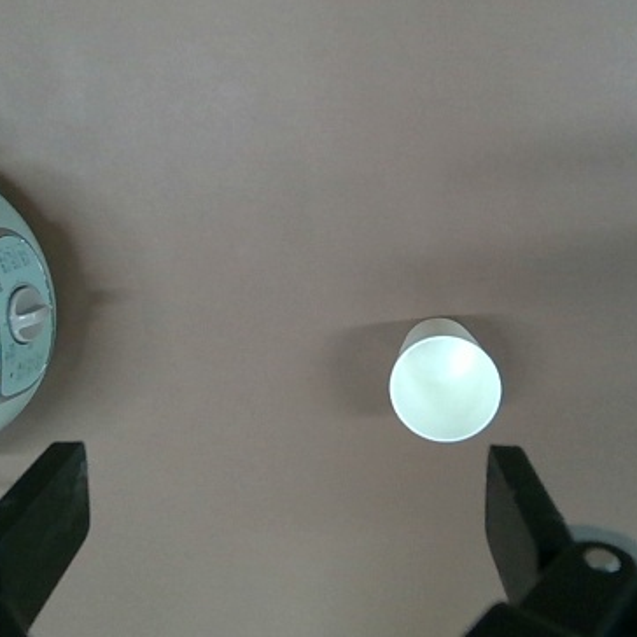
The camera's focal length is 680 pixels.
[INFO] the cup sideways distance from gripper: 9.0 centimeters right
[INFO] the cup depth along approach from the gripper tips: 29.2 centimeters
